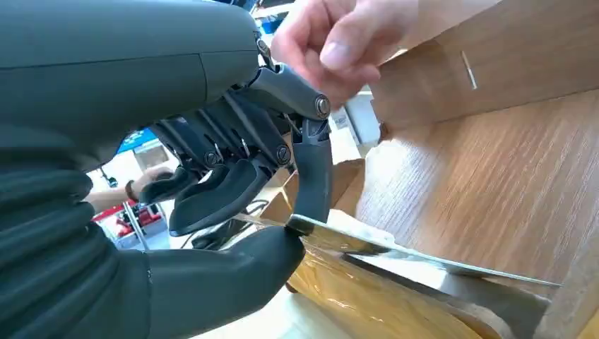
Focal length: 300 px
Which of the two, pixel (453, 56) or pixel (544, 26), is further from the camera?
pixel (453, 56)
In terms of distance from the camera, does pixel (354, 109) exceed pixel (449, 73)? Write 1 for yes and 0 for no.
1
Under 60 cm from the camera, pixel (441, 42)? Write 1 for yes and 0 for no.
1
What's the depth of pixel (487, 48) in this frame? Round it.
22 cm
